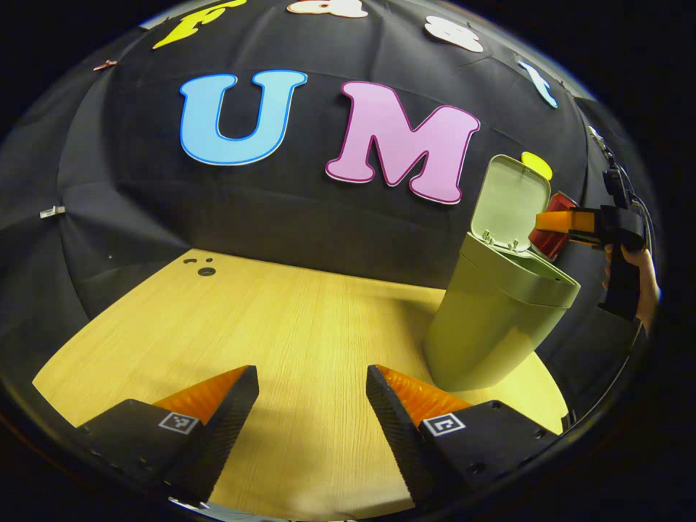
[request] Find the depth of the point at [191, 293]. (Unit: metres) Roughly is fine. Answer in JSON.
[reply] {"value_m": 0.47}
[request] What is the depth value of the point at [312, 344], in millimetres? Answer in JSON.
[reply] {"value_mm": 437}
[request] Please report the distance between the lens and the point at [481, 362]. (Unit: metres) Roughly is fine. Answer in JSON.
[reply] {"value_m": 0.31}
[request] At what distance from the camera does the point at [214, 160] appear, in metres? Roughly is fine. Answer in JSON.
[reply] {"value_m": 0.45}
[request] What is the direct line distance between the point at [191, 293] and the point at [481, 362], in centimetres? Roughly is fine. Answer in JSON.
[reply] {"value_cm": 65}
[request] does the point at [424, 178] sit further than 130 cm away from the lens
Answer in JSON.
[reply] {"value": false}
